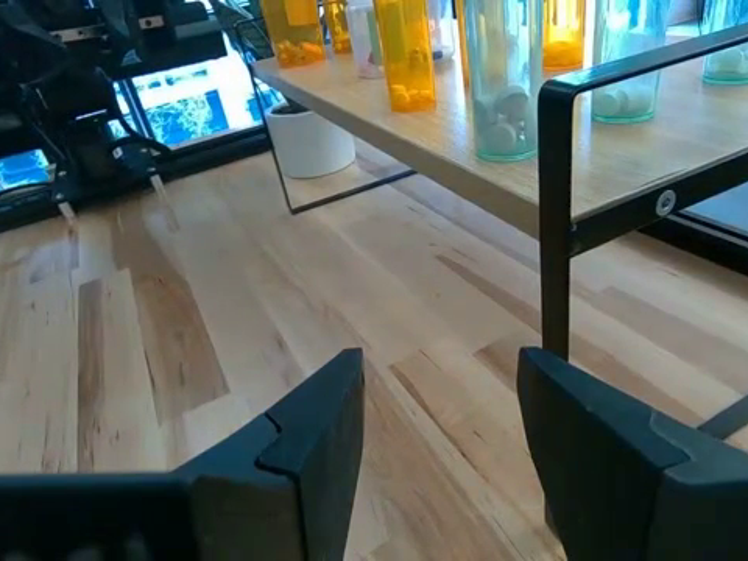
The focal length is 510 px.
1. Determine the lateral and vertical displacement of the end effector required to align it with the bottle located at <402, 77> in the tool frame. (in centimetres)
left by 1.0, up by 6.2
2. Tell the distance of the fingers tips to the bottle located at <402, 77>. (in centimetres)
16.5
